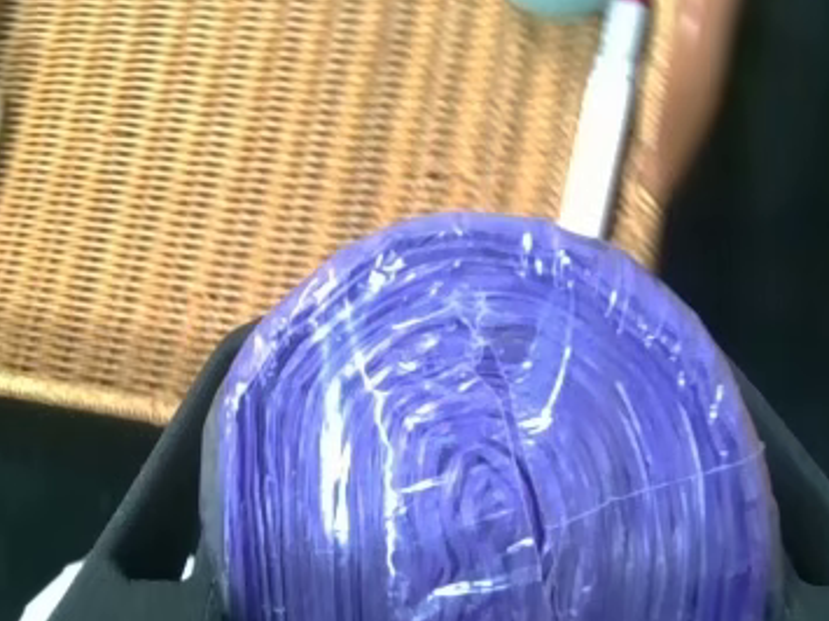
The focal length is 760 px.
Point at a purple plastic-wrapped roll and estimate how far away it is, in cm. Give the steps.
Pixel: (491, 507)
Edges: (204, 497), (769, 497)
Apparent size = 769 - 204 = 565 px
Real size: about 6.6 cm
Distance from the camera = focal length * real size / apparent size = 760 * 6.6 / 565 = 8.9 cm
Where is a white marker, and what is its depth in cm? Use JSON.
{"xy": [601, 141], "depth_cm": 28.1}
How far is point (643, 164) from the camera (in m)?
0.22
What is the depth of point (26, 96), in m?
0.42
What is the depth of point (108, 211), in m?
0.38
